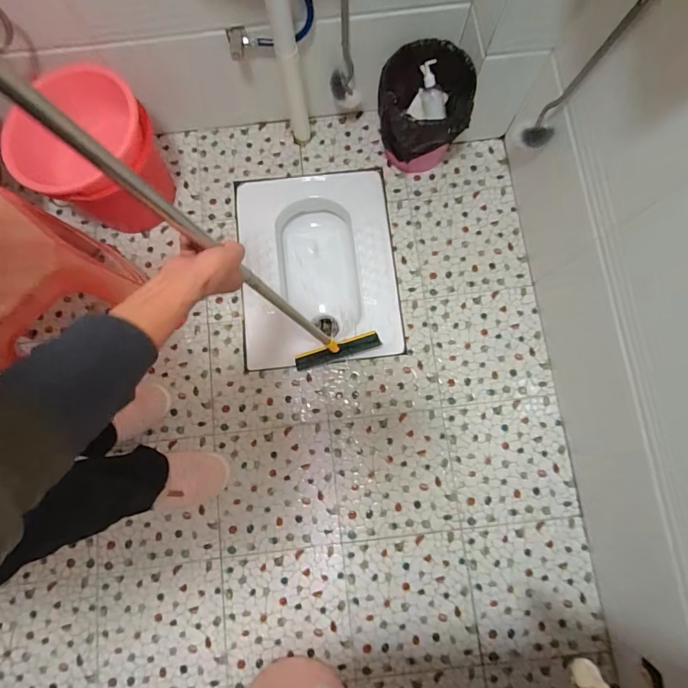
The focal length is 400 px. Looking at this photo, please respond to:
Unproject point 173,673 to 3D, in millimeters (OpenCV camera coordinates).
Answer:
(-402, 776, 940)

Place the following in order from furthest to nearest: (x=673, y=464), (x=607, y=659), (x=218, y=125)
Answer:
1. (x=218, y=125)
2. (x=607, y=659)
3. (x=673, y=464)

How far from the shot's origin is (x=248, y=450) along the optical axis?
1.030 meters

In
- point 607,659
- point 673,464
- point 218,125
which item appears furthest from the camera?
point 218,125

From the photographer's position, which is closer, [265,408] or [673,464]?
[673,464]

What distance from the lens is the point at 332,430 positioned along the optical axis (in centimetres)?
104.6

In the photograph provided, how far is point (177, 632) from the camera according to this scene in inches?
37.62

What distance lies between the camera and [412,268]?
1.120m

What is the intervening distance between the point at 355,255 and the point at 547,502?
80.7 cm

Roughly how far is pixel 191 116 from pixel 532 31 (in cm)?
86.9

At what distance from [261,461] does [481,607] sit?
63.4cm

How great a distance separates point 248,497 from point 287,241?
73.9 cm

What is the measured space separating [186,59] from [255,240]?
42.7 cm

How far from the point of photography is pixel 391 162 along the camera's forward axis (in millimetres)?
1167

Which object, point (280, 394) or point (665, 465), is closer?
point (665, 465)

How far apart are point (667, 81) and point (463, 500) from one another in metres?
0.953

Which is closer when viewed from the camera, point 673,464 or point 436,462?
point 673,464

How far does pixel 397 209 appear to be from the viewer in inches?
45.19

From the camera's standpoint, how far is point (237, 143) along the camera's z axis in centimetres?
115.0

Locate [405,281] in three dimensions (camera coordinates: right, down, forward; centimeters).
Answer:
(17.0, -17.2, 111.0)

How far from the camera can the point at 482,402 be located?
1.045 m

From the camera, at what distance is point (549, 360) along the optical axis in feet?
3.459

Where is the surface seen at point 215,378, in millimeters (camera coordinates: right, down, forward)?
(-341, 92, 1060)
